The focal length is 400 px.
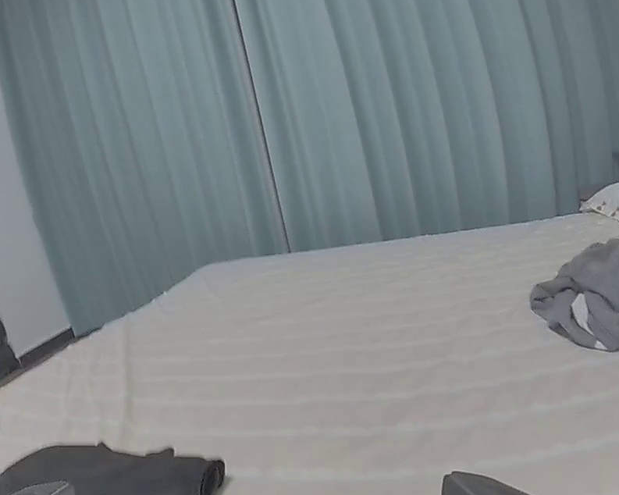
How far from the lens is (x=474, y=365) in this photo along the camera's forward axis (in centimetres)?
56.7

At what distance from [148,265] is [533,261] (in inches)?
71.41

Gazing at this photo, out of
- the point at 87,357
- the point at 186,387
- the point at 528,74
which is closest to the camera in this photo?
the point at 186,387

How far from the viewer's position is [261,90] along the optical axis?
1.746m

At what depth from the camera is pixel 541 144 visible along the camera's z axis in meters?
1.582

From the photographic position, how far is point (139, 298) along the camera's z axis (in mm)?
2150

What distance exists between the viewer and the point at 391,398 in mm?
523

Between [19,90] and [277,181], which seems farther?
[19,90]

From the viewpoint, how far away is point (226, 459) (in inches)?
17.50

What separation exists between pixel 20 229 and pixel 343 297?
2.167m

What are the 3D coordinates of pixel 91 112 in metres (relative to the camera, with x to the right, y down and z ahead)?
(-1.154, -0.758, 1.954)

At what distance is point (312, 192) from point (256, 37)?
0.737 meters

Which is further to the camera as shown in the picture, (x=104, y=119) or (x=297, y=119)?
(x=104, y=119)

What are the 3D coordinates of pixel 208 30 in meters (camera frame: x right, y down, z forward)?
(-0.442, -1.011, 1.730)

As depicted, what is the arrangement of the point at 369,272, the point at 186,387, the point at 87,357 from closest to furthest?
the point at 186,387 → the point at 87,357 → the point at 369,272

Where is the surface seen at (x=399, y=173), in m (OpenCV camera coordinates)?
(0.383, -0.312, 1.719)

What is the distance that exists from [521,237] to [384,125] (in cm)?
75.8

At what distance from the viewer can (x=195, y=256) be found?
2.006 m

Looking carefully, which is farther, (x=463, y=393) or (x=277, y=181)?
(x=277, y=181)

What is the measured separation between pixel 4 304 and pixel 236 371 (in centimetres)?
203.6

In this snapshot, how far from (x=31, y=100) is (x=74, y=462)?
2.405m

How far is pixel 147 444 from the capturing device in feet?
1.603

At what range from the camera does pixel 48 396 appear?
65.7 cm
